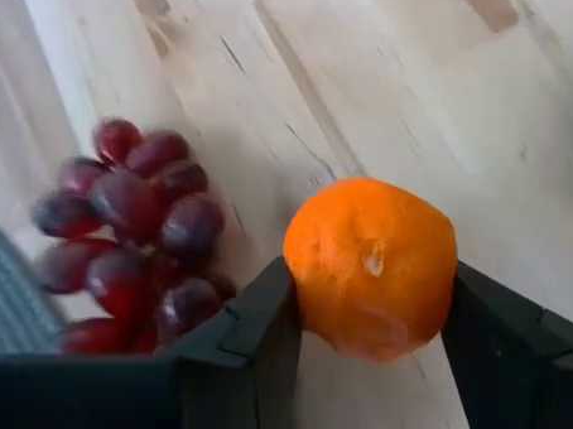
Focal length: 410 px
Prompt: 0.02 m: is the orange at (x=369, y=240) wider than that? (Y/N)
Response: Y

